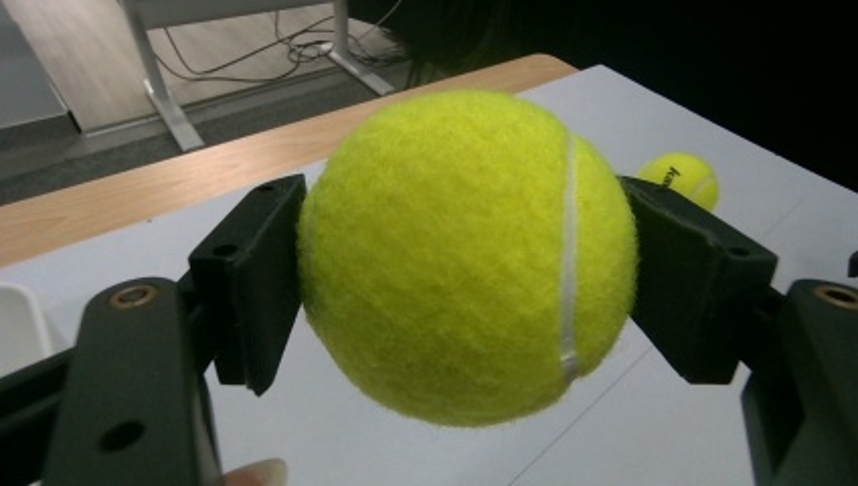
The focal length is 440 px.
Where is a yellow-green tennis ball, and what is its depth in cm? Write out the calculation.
Location: (680, 171)
Endpoints: (653, 160), (717, 190)
Size in the image = √((717 - 653)² + (190 - 160)²) = 71 px
Physical size ≈ 5.4 cm
Depth = focal length · physical size / size in the image = 440 · 5.4 / 71 = 33.5 cm
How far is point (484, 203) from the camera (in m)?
0.071
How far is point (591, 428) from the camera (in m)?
0.258
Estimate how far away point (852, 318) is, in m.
0.066
